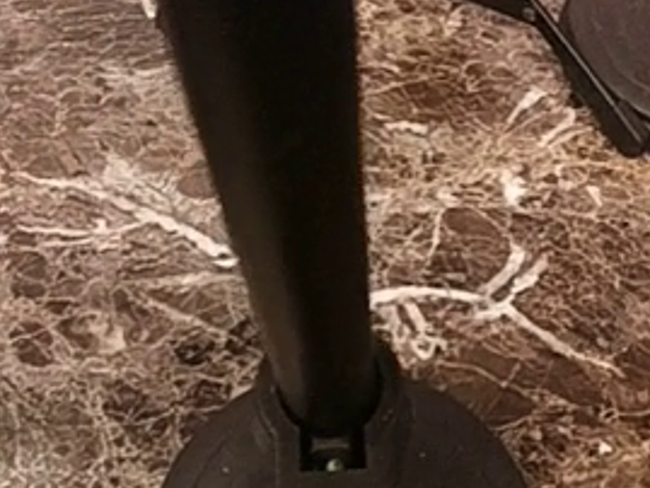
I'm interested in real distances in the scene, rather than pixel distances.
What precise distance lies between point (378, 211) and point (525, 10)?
0.316 feet

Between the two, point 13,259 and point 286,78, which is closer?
point 286,78

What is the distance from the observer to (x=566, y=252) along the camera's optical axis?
28.2 centimetres

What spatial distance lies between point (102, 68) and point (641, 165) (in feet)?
0.725

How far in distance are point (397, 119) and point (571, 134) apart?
0.068 metres

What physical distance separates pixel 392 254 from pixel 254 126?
0.766 ft

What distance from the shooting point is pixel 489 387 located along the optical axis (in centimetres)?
25.9

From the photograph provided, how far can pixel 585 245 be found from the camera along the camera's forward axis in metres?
0.283

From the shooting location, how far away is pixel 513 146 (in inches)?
12.03

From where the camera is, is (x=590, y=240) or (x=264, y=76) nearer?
(x=264, y=76)

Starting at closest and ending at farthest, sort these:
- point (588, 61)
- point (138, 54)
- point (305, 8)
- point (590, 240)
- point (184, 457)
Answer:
point (305, 8), point (184, 457), point (590, 240), point (588, 61), point (138, 54)

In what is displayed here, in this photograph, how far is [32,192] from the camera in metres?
0.302

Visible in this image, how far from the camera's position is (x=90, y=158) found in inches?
12.19

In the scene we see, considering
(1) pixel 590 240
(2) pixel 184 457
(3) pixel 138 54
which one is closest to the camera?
(2) pixel 184 457

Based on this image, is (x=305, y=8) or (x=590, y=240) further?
(x=590, y=240)

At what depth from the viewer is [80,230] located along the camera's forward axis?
11.52 inches

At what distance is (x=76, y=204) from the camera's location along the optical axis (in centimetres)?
29.9

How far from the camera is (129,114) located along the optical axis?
1.047ft

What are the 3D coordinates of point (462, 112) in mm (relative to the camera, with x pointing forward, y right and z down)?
(315, 53, -51)

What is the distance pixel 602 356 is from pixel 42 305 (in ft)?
0.628

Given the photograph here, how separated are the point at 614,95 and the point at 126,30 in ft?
0.671

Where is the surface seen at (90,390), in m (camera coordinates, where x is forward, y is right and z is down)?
(0.262, -0.077, 0.048)

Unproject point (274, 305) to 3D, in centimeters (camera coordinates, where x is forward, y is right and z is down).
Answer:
(7.4, -0.5, 0.6)
